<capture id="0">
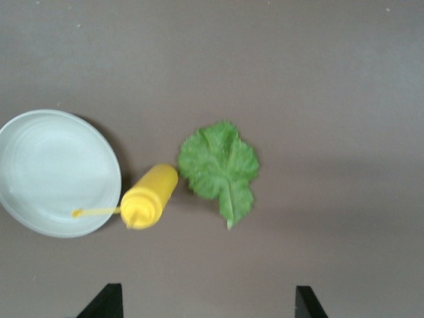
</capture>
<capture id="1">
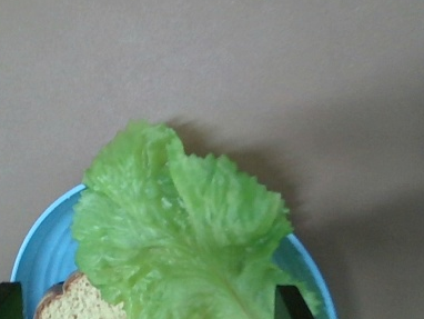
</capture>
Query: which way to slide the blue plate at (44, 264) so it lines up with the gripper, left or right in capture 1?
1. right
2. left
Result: 1.
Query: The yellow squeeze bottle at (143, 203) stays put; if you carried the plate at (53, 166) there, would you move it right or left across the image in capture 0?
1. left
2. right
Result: 2.
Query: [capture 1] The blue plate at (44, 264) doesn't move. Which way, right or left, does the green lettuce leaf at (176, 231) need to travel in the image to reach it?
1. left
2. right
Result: 1.
